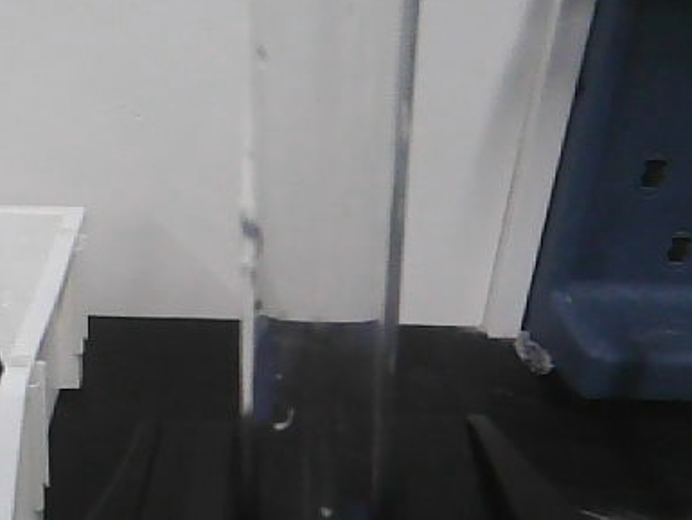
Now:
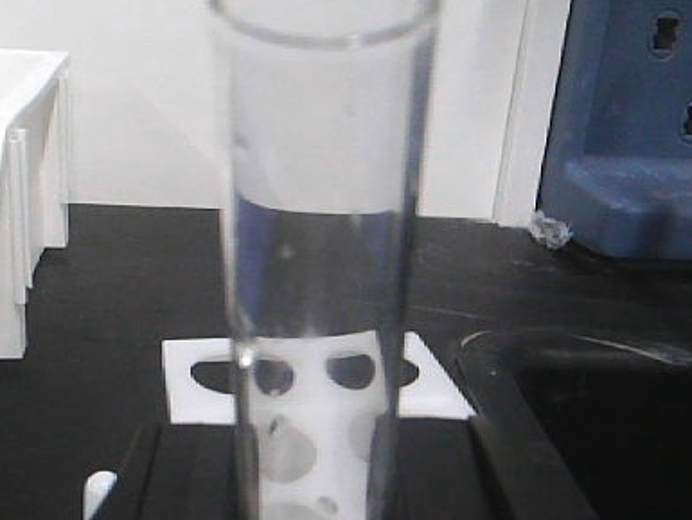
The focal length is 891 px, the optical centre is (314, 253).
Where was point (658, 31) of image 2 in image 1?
[647, 171]
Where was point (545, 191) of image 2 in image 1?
[532, 313]
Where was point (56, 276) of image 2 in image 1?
[71, 409]
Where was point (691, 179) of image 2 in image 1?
[671, 304]
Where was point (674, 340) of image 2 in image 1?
[640, 498]
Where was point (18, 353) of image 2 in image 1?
out of view
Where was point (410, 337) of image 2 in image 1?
hidden
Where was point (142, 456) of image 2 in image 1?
on the gripper
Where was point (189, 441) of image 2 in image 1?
on the gripper
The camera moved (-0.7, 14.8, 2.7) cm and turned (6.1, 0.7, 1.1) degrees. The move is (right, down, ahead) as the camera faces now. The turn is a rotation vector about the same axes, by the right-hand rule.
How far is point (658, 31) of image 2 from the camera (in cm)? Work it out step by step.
Match in image 1: (647, 171)
Lens distortion: small
With the camera's turn undone = (647, 171) rotated by (-6.1, -0.7, -1.1) degrees = (632, 260)
Parallax in y = 260 - 31 = 229 px
Pixels from centre = 260 - 253 = 7 px
Depth = (focal length * move down - pixels from centre * move ahead) / parallax = (891 * 14.8 - 7 * 2.7) / 229 = (13186.8 - 18.9) / 229 = 13167.9 / 229 = 57.5 cm
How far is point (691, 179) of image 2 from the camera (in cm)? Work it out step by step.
Match in image 1: (671, 304)
Lens distortion: small
With the camera's turn undone = (671, 304) rotated by (-6.1, -0.7, -1.1) degrees = (664, 393)
Parallax in y = 393 - 179 = 214 px
Pixels from centre = 393 - 253 = 140 px
Depth = (focal length * move down - pixels from centre * move ahead) / parallax = (891 * 14.8 - 140 * 2.7) / 214 = (13186.8 - 378) / 214 = 12808.8 / 214 = 59.9 cm
